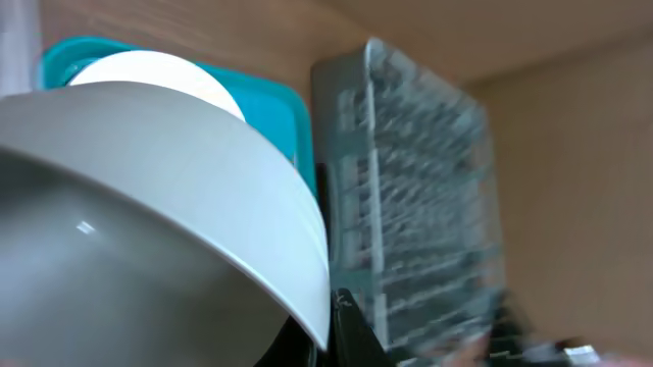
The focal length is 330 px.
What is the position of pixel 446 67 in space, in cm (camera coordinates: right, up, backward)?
(30.5, 30.1, -84.7)

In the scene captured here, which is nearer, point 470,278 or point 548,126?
point 470,278

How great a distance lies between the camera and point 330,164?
19.45 inches

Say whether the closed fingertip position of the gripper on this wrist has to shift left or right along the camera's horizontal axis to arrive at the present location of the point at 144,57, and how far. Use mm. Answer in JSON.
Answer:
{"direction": "left", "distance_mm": 171}

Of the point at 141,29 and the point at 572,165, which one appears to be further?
the point at 572,165

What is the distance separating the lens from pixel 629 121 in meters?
0.827

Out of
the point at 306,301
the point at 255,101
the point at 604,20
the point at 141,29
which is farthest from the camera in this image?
the point at 604,20

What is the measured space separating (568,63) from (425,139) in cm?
47.6

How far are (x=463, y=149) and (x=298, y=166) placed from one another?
0.537 m

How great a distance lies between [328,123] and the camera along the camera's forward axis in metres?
0.503

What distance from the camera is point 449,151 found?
0.807 m

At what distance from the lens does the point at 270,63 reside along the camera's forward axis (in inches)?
18.33

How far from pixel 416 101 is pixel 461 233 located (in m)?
0.356

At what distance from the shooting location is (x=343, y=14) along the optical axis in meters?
0.609

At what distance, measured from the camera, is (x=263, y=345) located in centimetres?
12.0

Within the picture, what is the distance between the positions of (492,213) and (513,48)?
0.490 metres

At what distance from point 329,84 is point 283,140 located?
122 mm

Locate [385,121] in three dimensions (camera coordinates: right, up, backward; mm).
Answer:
(107, 117, -615)

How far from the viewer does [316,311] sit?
0.071 meters

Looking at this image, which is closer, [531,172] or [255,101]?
[255,101]

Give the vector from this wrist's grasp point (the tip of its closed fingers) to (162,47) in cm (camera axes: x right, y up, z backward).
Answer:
(-17.4, 18.0, -25.4)

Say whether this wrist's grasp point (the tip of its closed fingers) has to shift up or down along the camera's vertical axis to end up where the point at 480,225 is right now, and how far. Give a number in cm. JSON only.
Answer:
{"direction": "down", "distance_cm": 7.3}

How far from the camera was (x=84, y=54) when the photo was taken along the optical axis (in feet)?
0.949

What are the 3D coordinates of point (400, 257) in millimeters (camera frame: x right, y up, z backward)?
(136, -136, -618)

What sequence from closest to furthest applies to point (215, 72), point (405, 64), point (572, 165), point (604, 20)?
1. point (215, 72)
2. point (405, 64)
3. point (604, 20)
4. point (572, 165)

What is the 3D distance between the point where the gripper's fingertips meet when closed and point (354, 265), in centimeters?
36.7

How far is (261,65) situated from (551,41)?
67.3 centimetres
